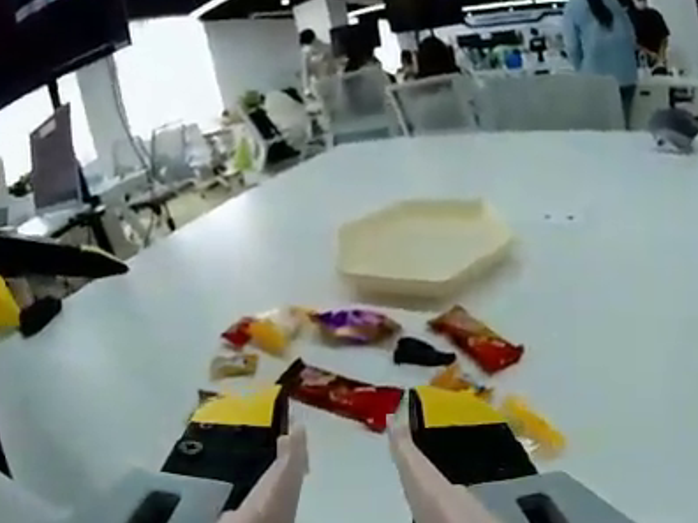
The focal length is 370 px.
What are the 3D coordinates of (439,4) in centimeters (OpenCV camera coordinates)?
(69.8, -192.2, 227.2)

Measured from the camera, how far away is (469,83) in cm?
155.5

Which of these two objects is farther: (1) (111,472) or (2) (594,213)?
(2) (594,213)

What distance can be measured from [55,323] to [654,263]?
0.811 meters

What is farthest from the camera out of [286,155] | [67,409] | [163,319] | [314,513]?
[286,155]

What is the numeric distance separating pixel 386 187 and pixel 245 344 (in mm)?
449

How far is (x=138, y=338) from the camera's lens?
38.9 centimetres

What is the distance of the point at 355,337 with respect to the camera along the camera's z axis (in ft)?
1.056

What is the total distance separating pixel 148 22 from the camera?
12.704 ft

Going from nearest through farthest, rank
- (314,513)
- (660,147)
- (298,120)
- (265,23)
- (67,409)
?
1. (314,513)
2. (67,409)
3. (660,147)
4. (298,120)
5. (265,23)

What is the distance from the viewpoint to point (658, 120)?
0.563 m

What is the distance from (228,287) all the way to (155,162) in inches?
103.76

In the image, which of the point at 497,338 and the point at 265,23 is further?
the point at 265,23

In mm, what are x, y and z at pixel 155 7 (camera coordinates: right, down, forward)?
(-2702, -3395, 3742)

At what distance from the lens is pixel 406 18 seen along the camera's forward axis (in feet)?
7.874

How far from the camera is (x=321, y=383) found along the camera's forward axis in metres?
0.273

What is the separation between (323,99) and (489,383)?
2379 millimetres

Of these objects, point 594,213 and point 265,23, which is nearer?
point 594,213

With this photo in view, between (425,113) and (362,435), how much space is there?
1895 mm

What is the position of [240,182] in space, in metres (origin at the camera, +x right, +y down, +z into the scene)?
(-1.306, -0.934, 4.287)

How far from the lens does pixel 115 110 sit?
3841 mm

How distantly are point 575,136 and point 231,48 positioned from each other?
5.792 meters

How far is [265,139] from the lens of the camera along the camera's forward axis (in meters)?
2.390
